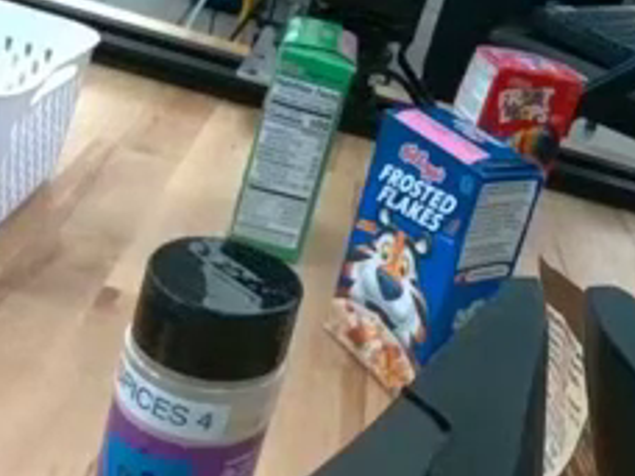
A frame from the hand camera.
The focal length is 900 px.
the point at (160, 173) observed depth (inches): 22
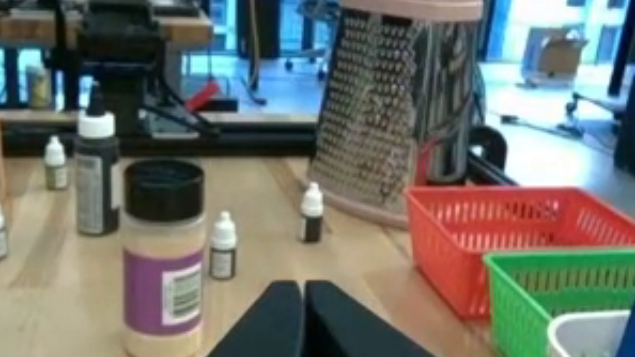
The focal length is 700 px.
the point at (255, 39) observed depth (inches): 152
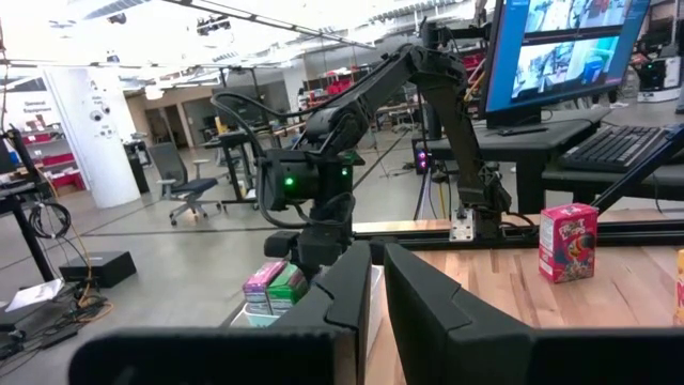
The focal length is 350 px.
the point at (656, 198) observed depth (inches): 27
